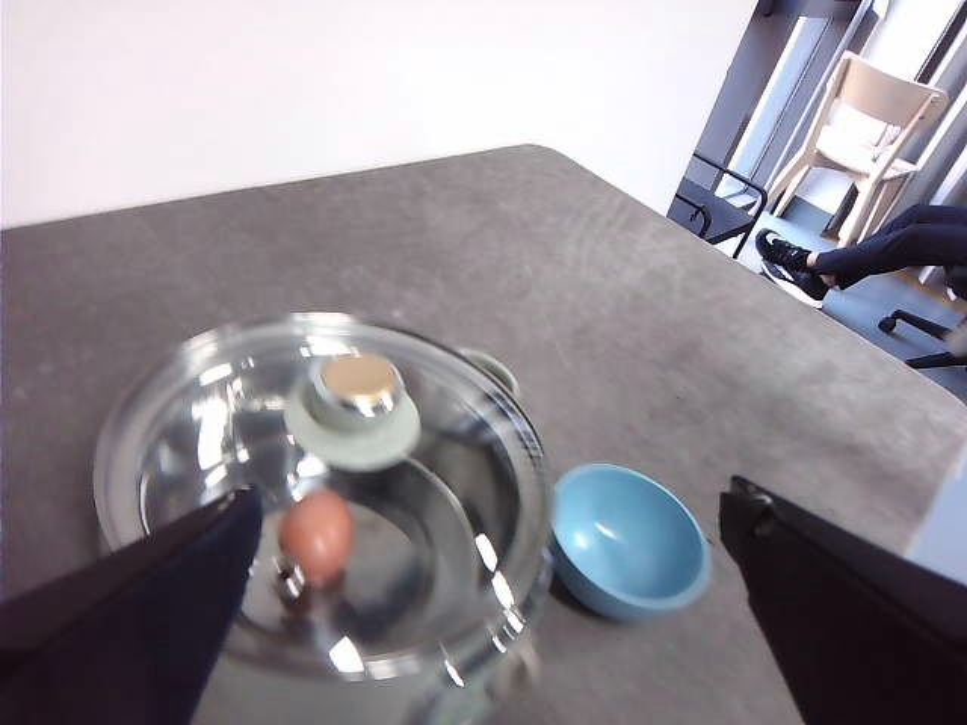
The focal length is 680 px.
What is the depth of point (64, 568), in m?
0.442
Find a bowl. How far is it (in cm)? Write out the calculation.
Pixel: (627, 541)
Opposite edges: (631, 470), (631, 621)
Size in the image = 621 - 470 = 151 px
Actual size ≈ 11.7 cm
Distance = focal length · actual size / size in the image = 680 · 11.7 / 151 = 52.7 cm
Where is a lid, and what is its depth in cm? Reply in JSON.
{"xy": [213, 438], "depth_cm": 41.7}
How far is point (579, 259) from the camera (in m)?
0.923
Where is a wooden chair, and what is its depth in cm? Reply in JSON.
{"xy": [869, 114], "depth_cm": 270.1}
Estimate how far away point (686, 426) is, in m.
0.699
